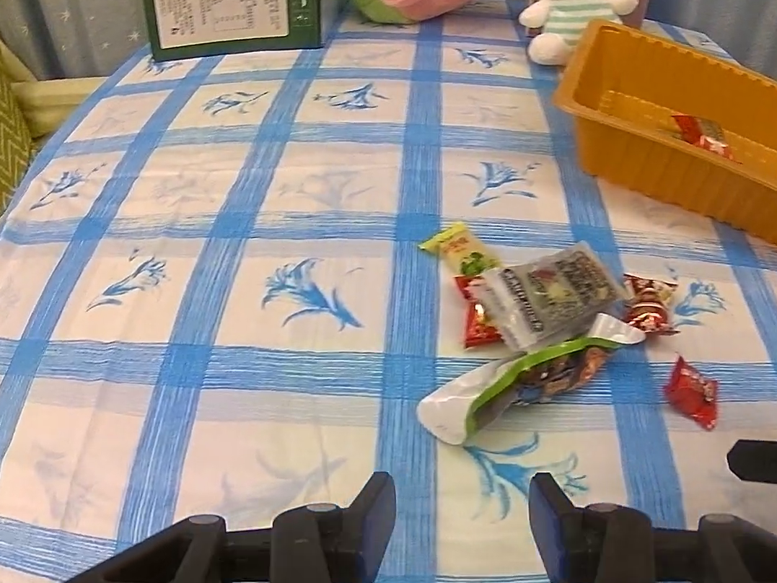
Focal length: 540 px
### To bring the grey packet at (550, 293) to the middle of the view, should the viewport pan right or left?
Right.

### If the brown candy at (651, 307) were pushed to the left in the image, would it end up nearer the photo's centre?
Yes.

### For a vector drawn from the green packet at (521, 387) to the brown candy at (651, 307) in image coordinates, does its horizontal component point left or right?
Right.

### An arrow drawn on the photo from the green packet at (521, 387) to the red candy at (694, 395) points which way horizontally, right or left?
Right.

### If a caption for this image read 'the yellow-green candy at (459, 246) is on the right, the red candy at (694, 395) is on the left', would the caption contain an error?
Yes.

